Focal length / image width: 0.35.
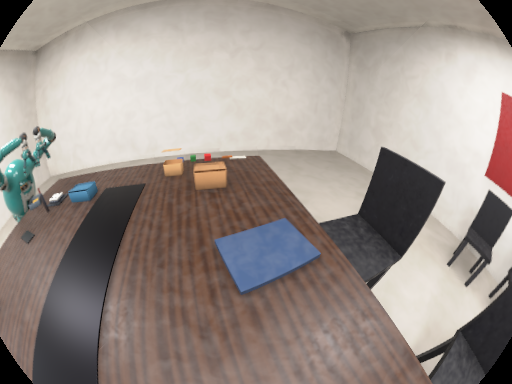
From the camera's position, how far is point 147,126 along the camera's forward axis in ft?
9.979

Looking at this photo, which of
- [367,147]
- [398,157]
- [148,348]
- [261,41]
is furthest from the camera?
[367,147]

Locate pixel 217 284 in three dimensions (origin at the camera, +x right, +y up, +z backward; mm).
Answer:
(-111, -268, -457)

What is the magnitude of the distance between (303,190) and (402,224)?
67.29 inches

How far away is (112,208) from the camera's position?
2.231ft

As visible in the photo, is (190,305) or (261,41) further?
(261,41)

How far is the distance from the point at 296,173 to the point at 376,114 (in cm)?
247.7

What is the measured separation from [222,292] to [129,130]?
12.902ft

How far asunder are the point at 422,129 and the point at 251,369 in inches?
154.14

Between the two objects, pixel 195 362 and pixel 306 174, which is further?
pixel 306 174

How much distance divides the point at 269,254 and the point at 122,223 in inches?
24.68

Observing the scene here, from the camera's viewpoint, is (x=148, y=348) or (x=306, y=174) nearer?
(x=148, y=348)

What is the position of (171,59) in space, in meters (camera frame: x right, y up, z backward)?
(-1.649, 2.585, -2.499)

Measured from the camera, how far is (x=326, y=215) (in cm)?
203.5

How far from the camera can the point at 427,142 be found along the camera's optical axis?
204.8 centimetres

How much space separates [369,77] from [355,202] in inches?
124.73

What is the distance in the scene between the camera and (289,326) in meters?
0.355

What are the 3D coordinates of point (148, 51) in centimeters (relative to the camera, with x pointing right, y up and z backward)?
(-210.8, 275.5, -223.5)

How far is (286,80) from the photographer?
11.047ft

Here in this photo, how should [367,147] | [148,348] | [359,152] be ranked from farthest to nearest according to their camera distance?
[359,152] → [367,147] → [148,348]

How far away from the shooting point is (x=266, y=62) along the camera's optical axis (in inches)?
120.09

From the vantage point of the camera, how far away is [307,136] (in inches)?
167.14

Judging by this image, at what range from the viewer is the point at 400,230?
34.46 inches
